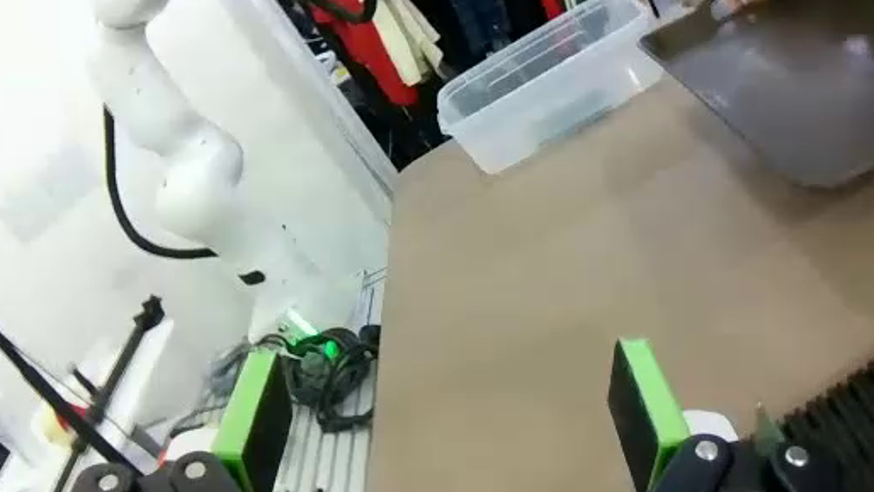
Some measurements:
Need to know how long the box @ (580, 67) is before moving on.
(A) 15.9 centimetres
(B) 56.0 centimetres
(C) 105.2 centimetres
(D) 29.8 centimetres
D
